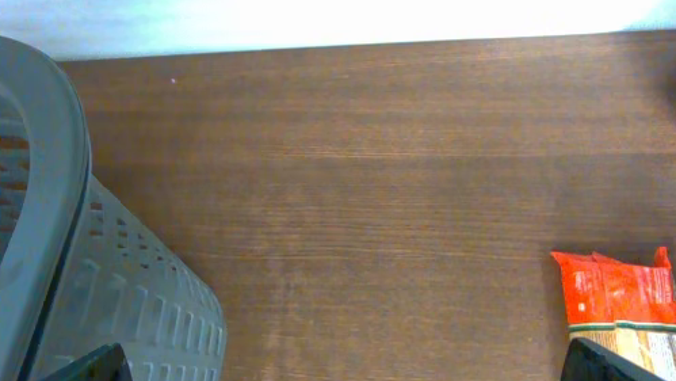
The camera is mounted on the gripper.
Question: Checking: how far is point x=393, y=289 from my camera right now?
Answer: Roughly 39.5 cm

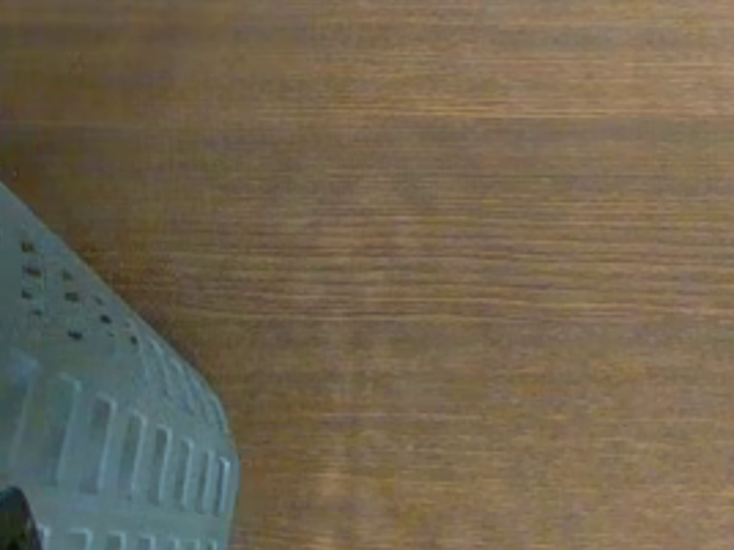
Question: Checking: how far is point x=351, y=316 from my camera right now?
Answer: Roughly 43.3 cm

